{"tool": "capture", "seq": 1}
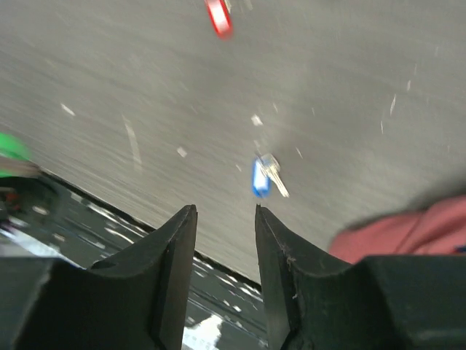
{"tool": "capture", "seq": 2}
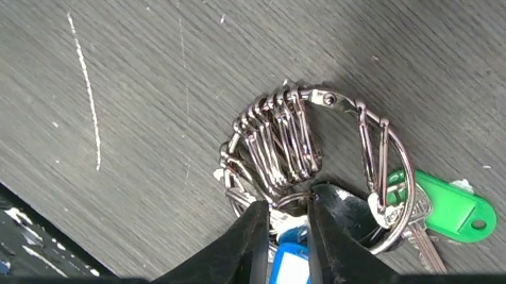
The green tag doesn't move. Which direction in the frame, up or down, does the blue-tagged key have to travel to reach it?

up

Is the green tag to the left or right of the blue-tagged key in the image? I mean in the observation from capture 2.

right

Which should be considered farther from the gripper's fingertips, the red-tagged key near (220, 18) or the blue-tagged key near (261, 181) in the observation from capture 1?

the red-tagged key

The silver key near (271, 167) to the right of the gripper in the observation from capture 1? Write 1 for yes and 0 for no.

1

